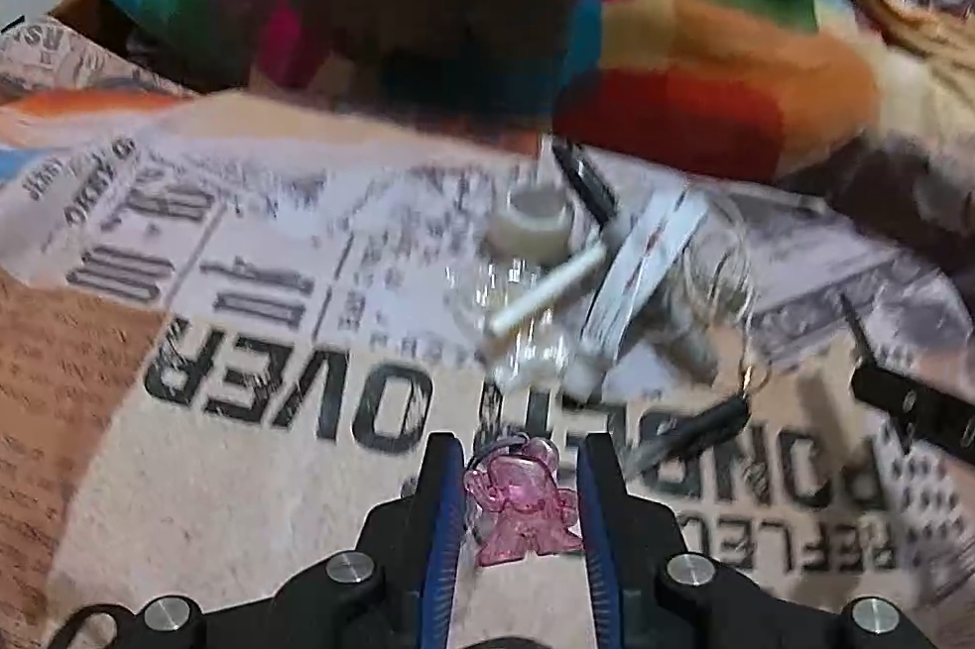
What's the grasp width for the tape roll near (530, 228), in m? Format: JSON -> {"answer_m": 0.037}
